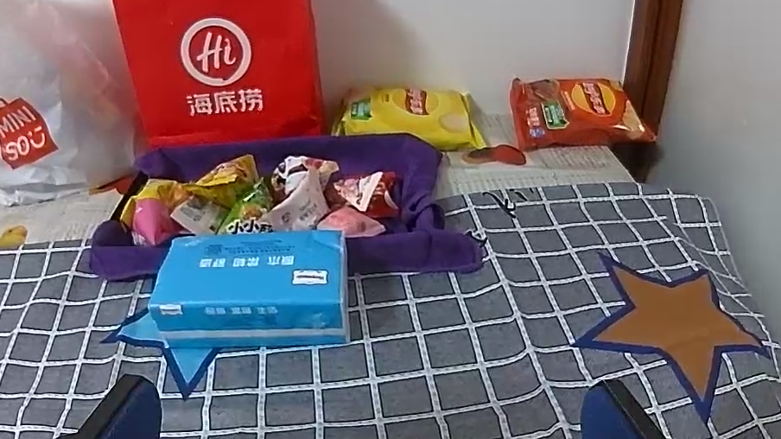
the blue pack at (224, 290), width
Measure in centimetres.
9.3

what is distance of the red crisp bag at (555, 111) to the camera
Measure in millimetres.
667

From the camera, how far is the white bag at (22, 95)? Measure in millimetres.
523

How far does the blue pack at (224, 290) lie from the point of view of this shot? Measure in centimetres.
39.8

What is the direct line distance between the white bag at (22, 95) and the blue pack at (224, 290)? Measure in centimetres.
38.7

